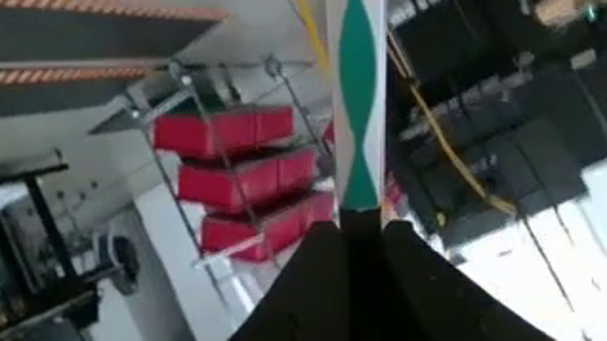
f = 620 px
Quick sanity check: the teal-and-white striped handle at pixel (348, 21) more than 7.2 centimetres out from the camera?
Yes.
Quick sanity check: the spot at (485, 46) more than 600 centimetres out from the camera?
No.
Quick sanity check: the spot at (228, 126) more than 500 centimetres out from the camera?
No.
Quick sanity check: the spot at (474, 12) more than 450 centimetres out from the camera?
No.
